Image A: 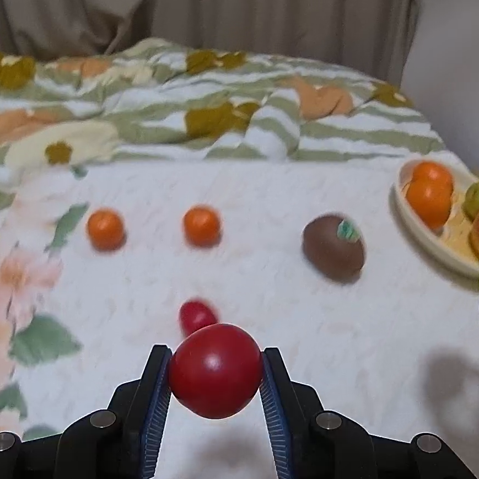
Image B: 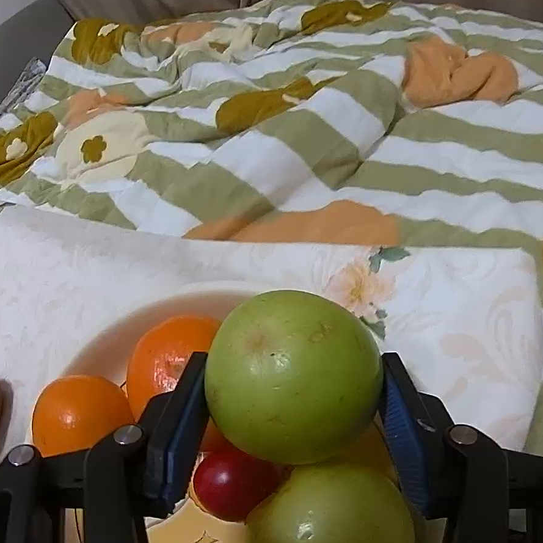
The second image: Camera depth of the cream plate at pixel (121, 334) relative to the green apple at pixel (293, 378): farther.
